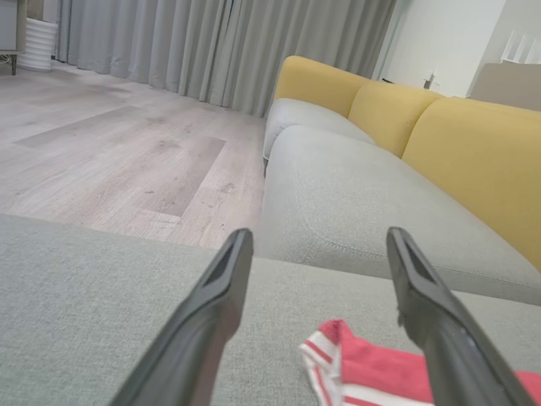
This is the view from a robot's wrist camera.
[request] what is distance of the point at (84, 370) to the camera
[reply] It's about 20.4cm away.
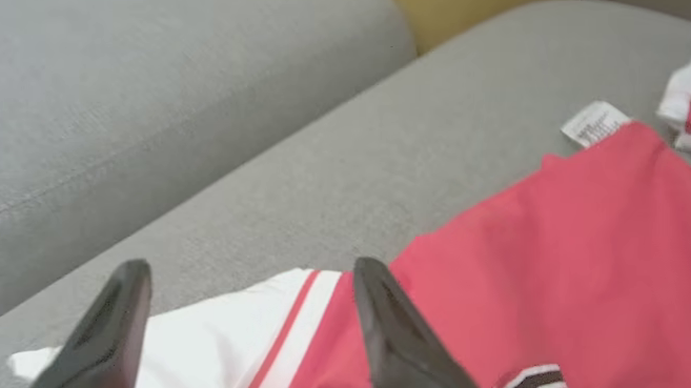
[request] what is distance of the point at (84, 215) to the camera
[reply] It's about 35.8cm away.
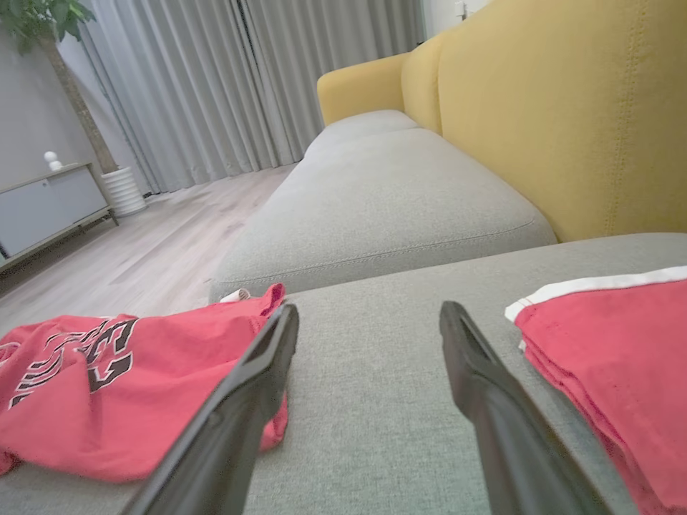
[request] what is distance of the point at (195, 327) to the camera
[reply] It's about 28.8cm away.
